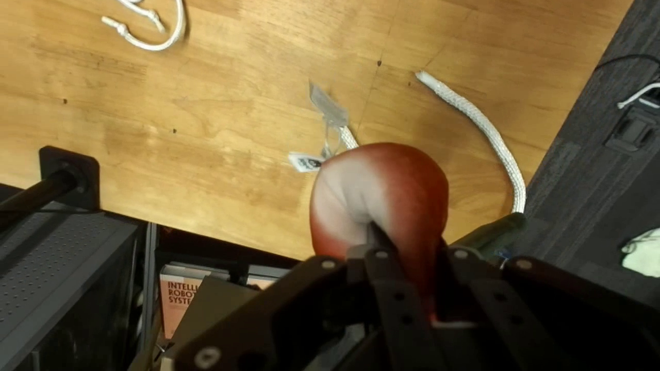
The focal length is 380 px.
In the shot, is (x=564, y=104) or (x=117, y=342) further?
(x=117, y=342)

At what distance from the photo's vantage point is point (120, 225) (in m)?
1.435

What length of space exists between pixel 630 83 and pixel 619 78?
40 mm

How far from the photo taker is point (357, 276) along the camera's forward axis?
0.123 metres

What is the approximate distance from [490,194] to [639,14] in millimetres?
1066

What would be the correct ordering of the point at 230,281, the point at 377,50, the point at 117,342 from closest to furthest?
the point at 377,50 → the point at 230,281 → the point at 117,342

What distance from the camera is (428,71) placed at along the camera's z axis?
428 mm

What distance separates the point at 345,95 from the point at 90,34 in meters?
0.301

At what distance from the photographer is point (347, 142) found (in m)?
0.465

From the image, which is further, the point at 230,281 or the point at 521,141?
the point at 230,281

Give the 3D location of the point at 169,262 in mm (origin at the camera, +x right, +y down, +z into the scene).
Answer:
(-446, 205, 1042)

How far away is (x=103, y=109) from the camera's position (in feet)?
1.555

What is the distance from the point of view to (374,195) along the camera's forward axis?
147 mm

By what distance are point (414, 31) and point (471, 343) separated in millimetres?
387

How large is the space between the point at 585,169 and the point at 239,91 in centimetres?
134.2

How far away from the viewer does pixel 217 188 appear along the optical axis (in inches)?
20.19

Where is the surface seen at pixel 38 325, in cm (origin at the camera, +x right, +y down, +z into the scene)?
(-77.2, 36.5, 99.8)

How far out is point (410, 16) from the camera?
0.405m

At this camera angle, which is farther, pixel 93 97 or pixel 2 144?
pixel 2 144

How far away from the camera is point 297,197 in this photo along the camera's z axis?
0.511 m

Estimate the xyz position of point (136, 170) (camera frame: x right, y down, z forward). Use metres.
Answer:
(-0.263, -0.024, 0.510)

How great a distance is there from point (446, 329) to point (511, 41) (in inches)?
15.93

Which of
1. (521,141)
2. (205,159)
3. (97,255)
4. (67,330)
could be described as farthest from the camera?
(97,255)
